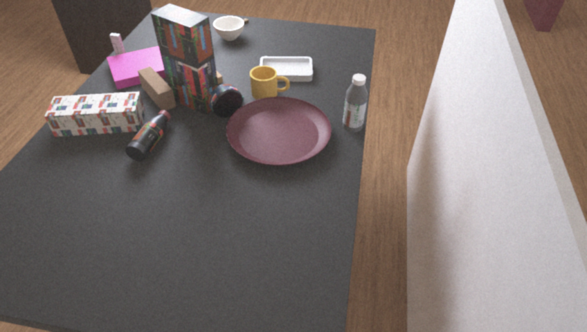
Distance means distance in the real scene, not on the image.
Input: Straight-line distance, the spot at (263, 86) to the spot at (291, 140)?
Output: 186 mm
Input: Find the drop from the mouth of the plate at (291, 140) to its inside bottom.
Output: 22 mm
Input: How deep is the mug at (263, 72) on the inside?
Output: 64 mm
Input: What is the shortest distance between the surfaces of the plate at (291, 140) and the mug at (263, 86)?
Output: 19 mm
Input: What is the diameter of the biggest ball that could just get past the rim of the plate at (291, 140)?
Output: 257 mm
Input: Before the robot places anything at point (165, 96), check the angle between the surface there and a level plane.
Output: 89 degrees
